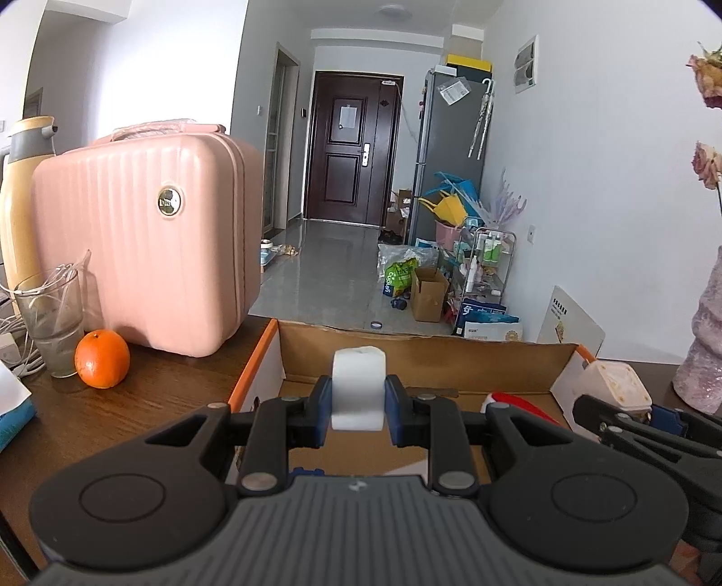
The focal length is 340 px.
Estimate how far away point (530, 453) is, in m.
0.07
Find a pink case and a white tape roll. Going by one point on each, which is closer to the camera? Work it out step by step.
Pink case: pixel (176, 281), depth ≈ 28.8 cm
White tape roll: pixel (359, 369), depth ≈ 14.2 cm
Comparison: 14.2 < 28.8
Closer: white tape roll
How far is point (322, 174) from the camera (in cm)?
432.7
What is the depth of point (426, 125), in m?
2.46
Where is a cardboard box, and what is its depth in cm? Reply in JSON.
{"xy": [429, 286], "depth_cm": 206.5}
